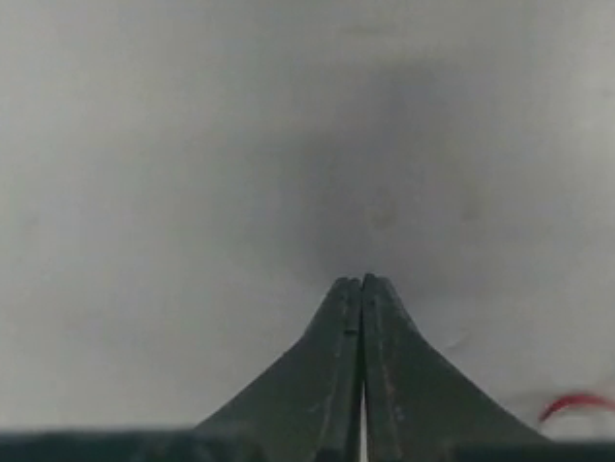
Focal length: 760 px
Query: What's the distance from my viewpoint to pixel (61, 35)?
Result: ~15.2 cm
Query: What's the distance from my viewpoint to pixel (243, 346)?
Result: ~16.2 cm
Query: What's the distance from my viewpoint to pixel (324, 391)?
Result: ~9.0 cm
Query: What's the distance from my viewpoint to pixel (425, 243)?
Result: ~14.7 cm
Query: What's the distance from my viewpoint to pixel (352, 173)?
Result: ~14.7 cm
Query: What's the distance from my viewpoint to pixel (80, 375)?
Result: ~17.2 cm
